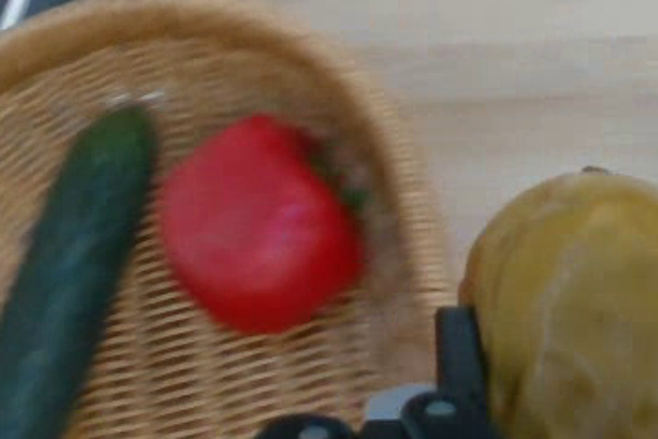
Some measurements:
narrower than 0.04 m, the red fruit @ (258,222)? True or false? False
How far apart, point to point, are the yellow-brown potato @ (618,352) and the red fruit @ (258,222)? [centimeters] 22.4 cm
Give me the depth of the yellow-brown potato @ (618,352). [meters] 0.159 m
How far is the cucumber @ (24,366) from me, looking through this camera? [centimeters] 40.2 cm
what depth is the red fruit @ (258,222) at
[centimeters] 36.8 cm
